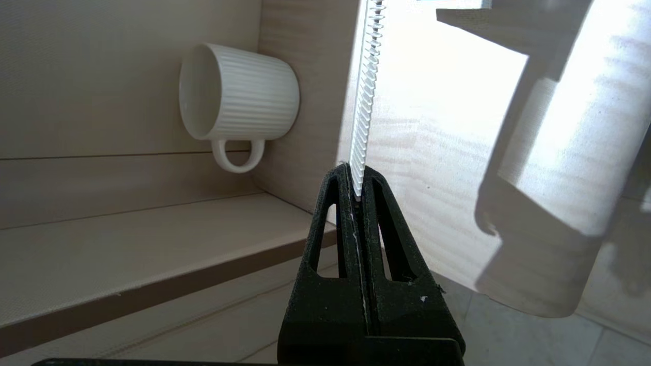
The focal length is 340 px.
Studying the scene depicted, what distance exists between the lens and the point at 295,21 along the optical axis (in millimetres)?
357

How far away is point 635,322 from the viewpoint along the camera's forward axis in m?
0.76

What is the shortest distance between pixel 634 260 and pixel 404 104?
0.82 metres

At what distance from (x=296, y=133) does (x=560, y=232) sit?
0.26 metres

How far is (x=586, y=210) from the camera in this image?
0.21 m

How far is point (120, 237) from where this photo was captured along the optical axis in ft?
0.87

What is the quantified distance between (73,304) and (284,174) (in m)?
0.24

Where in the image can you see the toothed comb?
(366, 95)

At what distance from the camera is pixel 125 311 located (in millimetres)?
204

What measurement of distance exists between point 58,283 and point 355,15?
0.30 metres

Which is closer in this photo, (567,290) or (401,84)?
(567,290)

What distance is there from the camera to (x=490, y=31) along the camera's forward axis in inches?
9.07

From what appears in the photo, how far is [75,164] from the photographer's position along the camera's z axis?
0.30m

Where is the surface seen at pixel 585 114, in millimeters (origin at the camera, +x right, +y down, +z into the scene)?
(157, -41, 202)

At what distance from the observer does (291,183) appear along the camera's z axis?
0.39m

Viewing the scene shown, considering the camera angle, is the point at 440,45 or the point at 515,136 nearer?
the point at 515,136

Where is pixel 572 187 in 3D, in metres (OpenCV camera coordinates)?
(0.155, 0.003, 0.210)

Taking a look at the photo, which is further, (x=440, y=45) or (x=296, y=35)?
(x=296, y=35)
